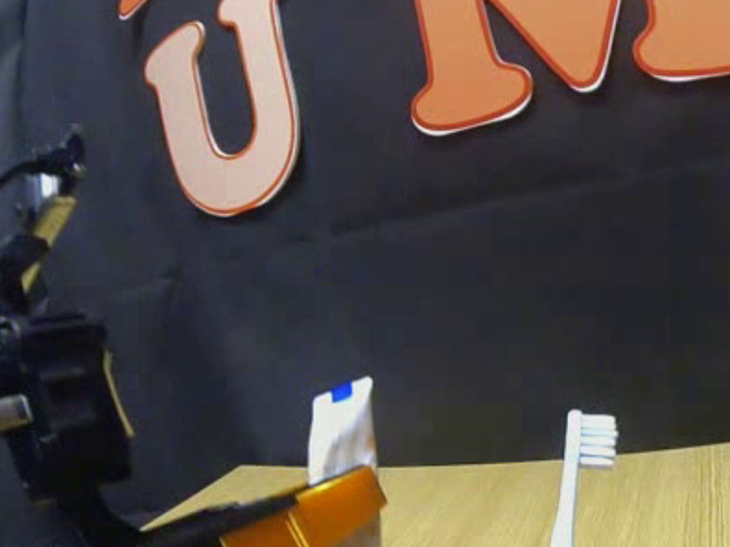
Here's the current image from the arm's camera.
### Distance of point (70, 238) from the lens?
0.848 m, roughly.

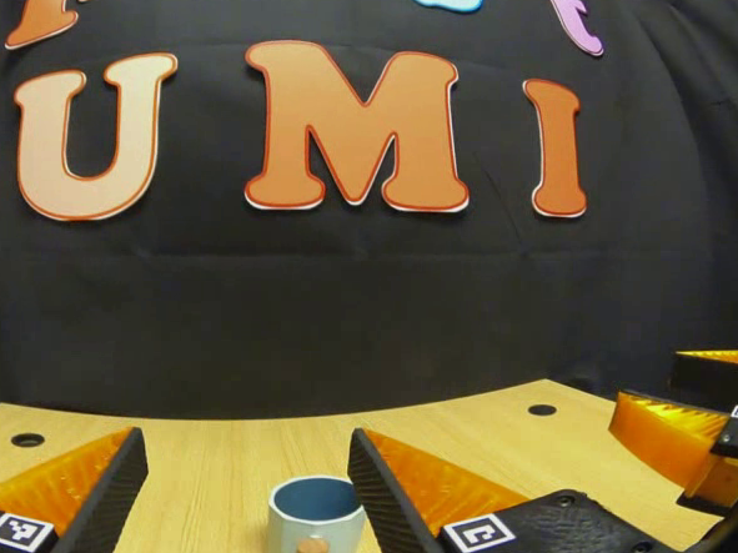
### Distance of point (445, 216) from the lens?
0.724 m, roughly.

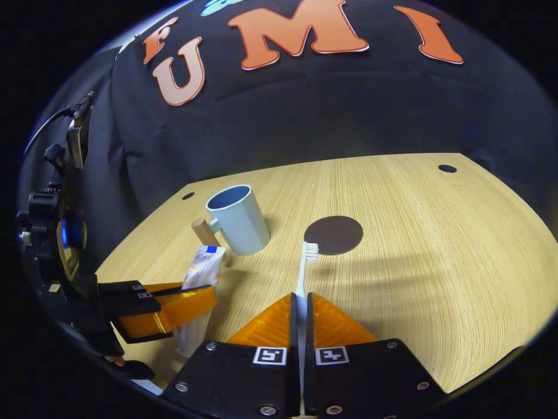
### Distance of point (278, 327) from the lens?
0.093 m, roughly.

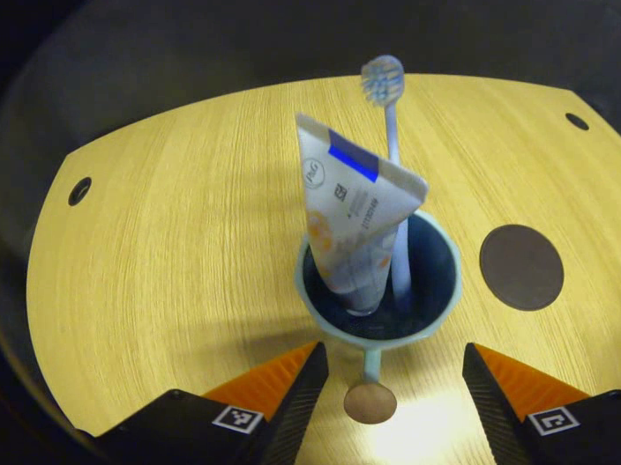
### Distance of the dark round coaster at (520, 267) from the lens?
0.215 m, roughly.

